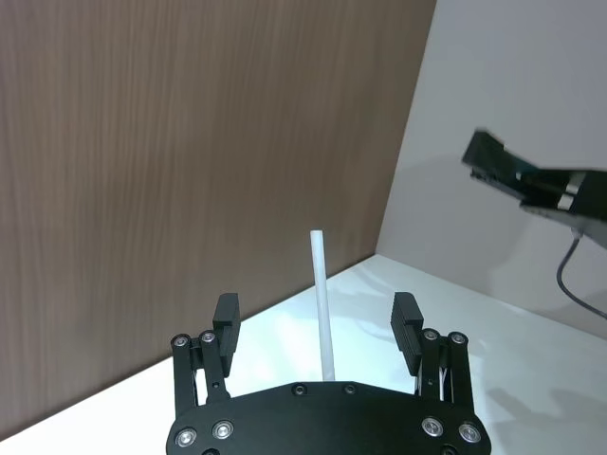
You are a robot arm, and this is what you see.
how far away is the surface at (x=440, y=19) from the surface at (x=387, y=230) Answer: 419 mm
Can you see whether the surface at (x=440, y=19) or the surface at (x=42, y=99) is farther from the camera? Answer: The surface at (x=440, y=19)
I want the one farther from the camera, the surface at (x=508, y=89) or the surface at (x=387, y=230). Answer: The surface at (x=387, y=230)
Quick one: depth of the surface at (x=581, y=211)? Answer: 186 mm
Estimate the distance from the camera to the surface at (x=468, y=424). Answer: 122 mm
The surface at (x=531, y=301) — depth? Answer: 689 mm
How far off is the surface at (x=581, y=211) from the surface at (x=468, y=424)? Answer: 130 mm
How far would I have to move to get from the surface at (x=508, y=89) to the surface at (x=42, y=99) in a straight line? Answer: 684 mm
